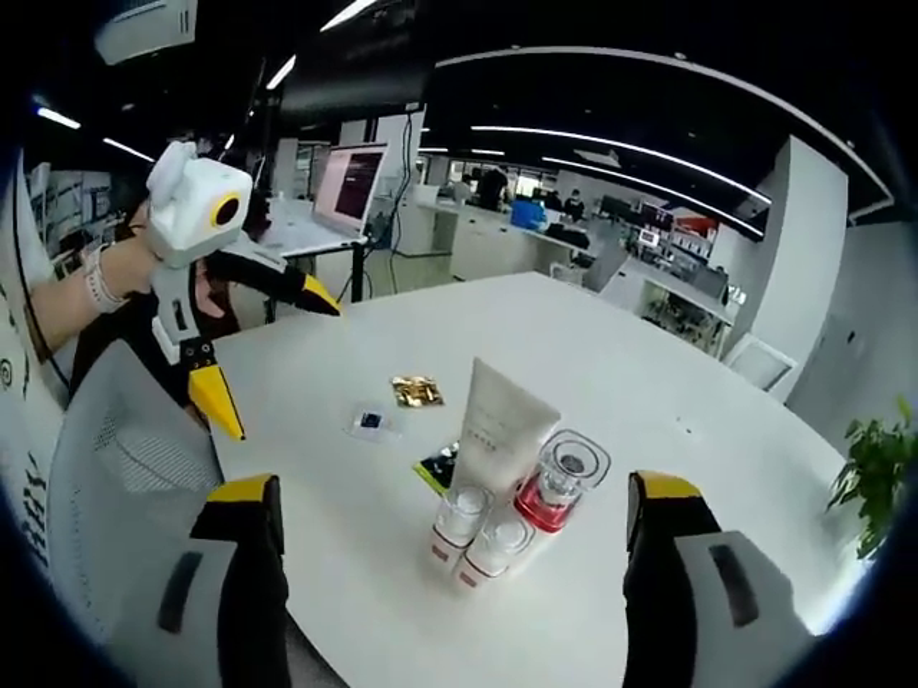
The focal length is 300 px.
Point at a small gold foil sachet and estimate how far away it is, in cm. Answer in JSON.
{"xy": [416, 393], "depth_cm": 43.1}
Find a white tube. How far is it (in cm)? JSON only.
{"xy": [508, 423], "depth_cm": 16.6}
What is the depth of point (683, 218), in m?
3.649
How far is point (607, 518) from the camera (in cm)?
27.4
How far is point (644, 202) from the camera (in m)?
3.860
